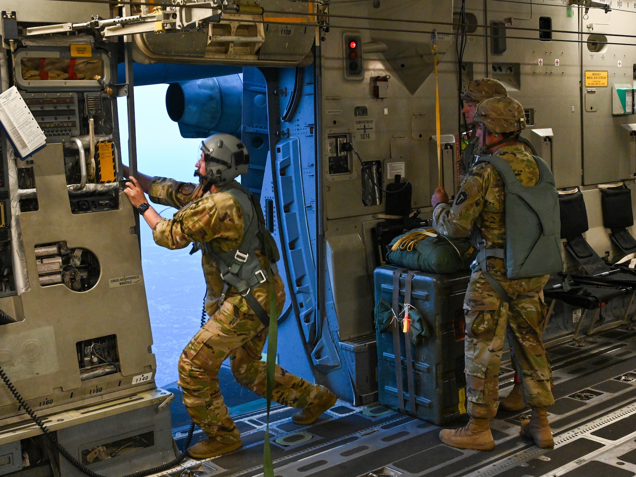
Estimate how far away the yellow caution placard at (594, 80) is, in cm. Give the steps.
Endpoints: (584, 79), (608, 79)
Actual size ≈ 24.5 cm
Size in the image = 608 − 584 = 24 px
Focal length ≈ 720 px
Depth = focal length × actual size ÷ size in the image = 720 × 24.5 ÷ 24 = 735.0 cm
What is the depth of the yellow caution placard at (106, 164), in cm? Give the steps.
Endpoints: (105, 141), (106, 182)
Actual size ≈ 23.7 cm
Size in the image = √((106 − 105)² + (182 − 141)²) = 41 px
Depth = focal length × actual size ÷ size in the image = 720 × 23.7 ÷ 41 = 416.2 cm
